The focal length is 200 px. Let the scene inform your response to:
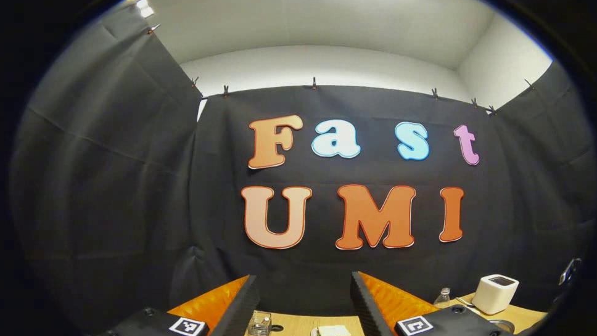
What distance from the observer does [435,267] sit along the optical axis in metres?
0.627

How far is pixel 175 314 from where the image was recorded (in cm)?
6.1

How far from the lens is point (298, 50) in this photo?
2.319 meters

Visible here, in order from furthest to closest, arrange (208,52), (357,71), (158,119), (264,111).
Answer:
(208,52) > (357,71) > (264,111) > (158,119)

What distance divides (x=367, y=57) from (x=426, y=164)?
2169 mm

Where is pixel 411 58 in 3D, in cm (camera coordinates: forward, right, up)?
(211.0, 162.4, 187.5)

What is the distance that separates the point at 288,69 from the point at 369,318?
261.4 centimetres

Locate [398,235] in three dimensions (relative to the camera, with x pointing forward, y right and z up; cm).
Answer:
(70.4, 41.9, -31.2)

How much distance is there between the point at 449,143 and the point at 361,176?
0.595 m

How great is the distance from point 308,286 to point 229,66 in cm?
300.0

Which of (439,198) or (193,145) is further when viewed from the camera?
(193,145)

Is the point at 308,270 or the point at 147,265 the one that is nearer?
the point at 147,265

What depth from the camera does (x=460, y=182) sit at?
29.36 inches

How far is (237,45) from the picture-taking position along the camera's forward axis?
2453mm

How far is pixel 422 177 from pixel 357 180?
1.069ft

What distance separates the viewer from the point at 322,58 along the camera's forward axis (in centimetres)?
221.5

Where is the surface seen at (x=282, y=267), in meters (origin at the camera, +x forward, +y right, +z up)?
(0.725, -0.070, -0.471)

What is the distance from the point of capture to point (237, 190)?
877 mm

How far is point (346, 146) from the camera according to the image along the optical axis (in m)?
0.903

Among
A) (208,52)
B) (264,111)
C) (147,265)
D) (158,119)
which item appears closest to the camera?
(147,265)

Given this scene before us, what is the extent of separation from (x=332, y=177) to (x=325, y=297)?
604mm

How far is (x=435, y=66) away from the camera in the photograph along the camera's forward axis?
2.047m

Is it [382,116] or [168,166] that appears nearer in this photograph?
[168,166]
